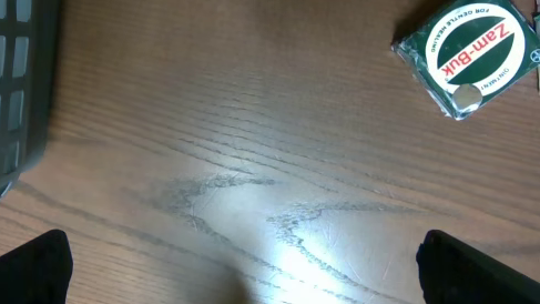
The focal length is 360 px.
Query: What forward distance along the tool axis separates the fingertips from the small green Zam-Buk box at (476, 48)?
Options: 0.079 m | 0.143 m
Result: 0.143 m
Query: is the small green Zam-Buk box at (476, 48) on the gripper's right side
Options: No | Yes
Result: Yes
